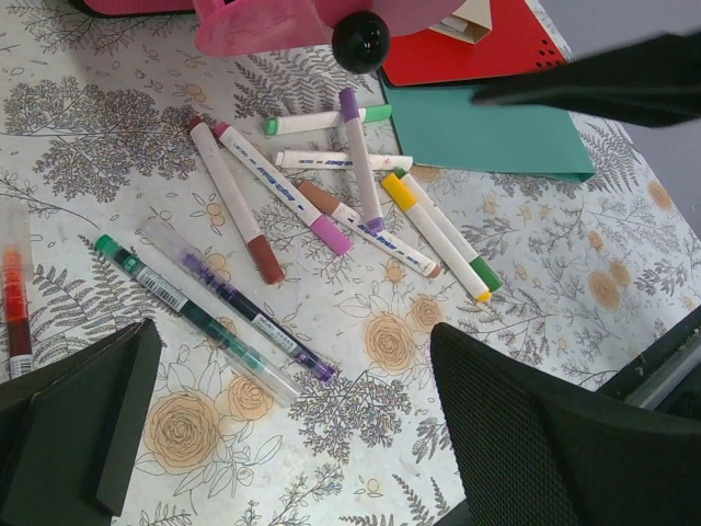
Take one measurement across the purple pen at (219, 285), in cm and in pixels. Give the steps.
Actual span ≈ 14.1 cm
Edges: (147, 222), (328, 380)
Span in pixels = √((328 − 147)² + (380 − 222)²) = 240 px
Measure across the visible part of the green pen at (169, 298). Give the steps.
Actual span ≈ 14.1 cm
Edges: (96, 241), (295, 398)
Span in pixels = √((295 − 96)² + (398 − 241)²) = 253 px
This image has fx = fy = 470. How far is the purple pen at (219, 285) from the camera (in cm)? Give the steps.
Distance = focal length × actual span ÷ span in pixels = 470 × 14.1 ÷ 240 = 27.6 cm
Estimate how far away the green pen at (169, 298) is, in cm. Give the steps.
Distance = focal length × actual span ÷ span in pixels = 470 × 14.1 ÷ 253 = 26.2 cm
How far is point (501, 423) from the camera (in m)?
0.10
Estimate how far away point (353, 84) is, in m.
0.41
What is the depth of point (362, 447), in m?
0.28
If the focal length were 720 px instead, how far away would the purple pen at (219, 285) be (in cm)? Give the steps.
Distance = focal length × actual span ÷ span in pixels = 720 × 14.1 ÷ 240 = 42.3 cm
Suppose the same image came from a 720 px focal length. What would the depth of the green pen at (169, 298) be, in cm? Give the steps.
Distance = focal length × actual span ÷ span in pixels = 720 × 14.1 ÷ 253 = 40.1 cm
